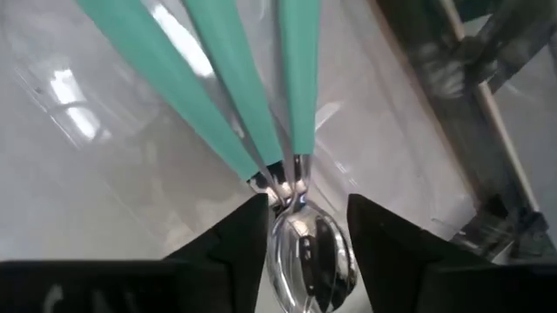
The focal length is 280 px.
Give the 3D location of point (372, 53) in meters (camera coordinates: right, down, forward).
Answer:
(0.051, -0.059, 0.159)

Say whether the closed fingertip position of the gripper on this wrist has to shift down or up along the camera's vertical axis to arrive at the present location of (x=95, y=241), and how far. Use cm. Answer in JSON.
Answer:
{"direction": "down", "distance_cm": 2.1}

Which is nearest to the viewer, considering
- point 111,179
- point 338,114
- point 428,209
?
point 111,179

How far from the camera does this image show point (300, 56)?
0.132 meters

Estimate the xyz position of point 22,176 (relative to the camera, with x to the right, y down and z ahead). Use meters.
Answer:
(-0.113, 0.008, 0.121)

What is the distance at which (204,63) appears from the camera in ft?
0.383

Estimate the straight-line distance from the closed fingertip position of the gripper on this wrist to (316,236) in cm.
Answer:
2.3

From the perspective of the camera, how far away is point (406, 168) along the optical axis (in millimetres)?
179

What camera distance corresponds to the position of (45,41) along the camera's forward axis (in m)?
0.115

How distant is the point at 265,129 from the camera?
4.99 inches

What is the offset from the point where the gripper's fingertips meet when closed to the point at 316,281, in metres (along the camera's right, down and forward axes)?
(0.004, 0.036, 0.014)

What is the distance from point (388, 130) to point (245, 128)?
92mm

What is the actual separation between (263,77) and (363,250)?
3.54 inches

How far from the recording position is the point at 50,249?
0.129 m

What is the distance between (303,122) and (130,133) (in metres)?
0.080

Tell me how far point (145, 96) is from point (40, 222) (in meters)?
0.074

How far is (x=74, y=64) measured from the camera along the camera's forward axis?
119 millimetres

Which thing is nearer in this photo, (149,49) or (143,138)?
(149,49)

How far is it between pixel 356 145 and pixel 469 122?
0.273 feet

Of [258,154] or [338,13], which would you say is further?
[338,13]

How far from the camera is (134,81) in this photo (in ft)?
0.417

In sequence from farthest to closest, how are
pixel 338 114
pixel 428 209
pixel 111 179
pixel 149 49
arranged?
pixel 428 209 → pixel 338 114 → pixel 111 179 → pixel 149 49

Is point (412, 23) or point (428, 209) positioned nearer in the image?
point (412, 23)

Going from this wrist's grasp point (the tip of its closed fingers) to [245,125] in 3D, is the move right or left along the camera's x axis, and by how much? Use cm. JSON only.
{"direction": "left", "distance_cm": 2.6}

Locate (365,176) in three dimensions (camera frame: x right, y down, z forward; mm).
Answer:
(50, 11, 170)

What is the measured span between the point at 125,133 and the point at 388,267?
4.73 inches

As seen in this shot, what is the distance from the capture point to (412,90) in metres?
0.170
